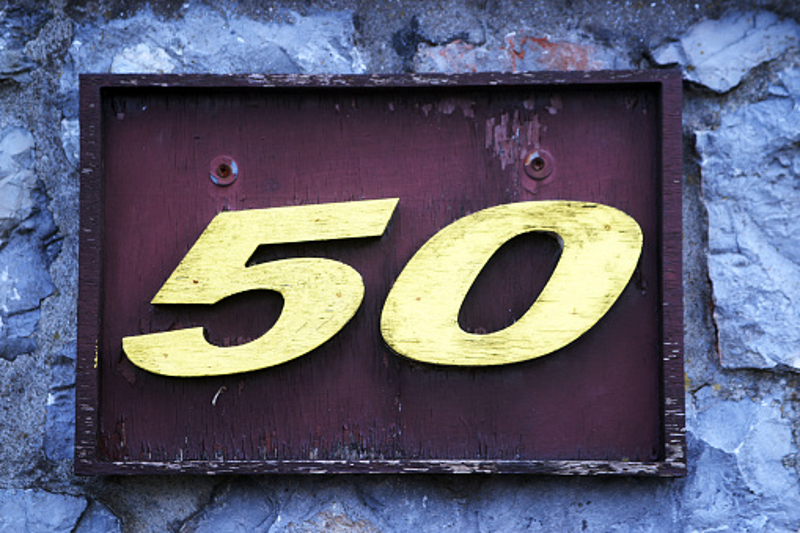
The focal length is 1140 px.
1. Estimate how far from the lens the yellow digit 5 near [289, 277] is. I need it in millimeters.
Its depth is about 529 millimeters.
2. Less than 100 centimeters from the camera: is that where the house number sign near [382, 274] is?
yes
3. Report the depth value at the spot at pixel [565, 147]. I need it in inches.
Depth: 21 inches.
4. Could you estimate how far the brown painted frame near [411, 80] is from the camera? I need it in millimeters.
Estimated at 530 millimeters.
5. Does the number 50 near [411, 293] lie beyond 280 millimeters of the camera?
yes
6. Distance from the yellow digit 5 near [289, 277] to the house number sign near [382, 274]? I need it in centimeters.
About 4 centimeters, straight-line.
